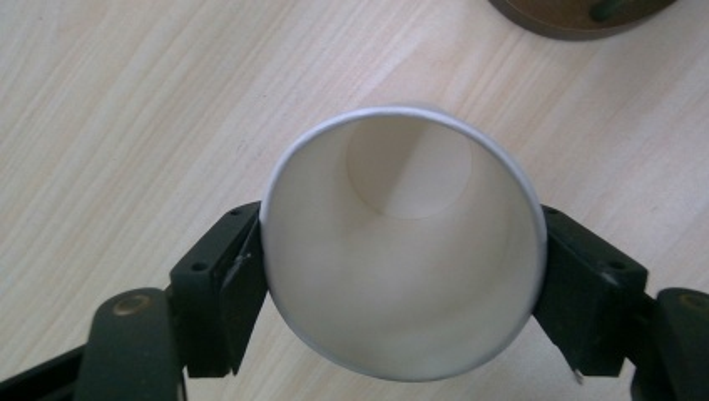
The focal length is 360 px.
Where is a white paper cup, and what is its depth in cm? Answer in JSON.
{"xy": [405, 229], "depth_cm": 14.0}
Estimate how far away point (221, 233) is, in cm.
8.0
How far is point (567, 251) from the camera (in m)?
0.07
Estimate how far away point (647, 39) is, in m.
0.17
